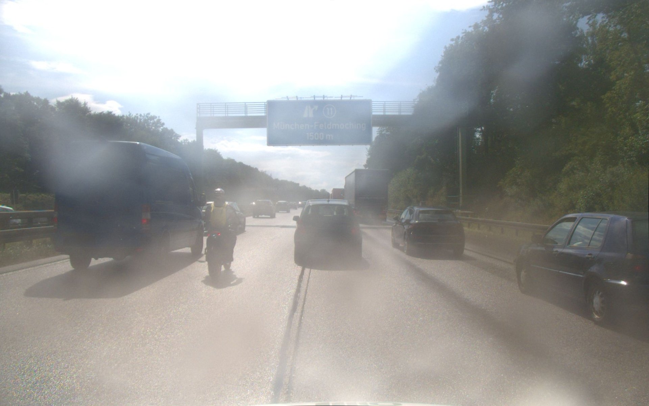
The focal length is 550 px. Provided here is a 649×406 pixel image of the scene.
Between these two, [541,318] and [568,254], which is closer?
[541,318]

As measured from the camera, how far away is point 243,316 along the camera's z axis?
7367 mm

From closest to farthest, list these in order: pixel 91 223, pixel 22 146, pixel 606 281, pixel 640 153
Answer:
pixel 606 281 < pixel 91 223 < pixel 640 153 < pixel 22 146

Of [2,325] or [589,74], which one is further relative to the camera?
[589,74]

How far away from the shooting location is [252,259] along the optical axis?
1459 centimetres

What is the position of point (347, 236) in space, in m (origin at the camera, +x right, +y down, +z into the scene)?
(0.43, 0.86, 13.42)

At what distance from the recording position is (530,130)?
136ft

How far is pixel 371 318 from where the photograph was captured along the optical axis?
724cm

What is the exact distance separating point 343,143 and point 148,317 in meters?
34.9

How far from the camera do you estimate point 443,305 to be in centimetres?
825

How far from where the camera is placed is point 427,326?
6.87 m

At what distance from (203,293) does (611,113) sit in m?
29.7

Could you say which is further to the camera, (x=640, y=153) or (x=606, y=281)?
(x=640, y=153)

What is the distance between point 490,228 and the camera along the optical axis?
94.8 feet

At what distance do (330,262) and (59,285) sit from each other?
6490 millimetres

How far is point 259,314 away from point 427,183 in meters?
64.8

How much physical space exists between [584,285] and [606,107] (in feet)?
95.9

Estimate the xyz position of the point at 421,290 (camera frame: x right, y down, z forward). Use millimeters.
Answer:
(1614, 1530, 9624)

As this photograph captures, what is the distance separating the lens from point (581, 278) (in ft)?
24.3

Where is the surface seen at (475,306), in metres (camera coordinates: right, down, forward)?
(2.20, 1.53, 8.22)

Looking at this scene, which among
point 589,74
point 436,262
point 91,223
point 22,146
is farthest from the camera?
point 22,146

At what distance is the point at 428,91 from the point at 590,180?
25.8 metres

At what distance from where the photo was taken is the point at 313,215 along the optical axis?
1352 centimetres
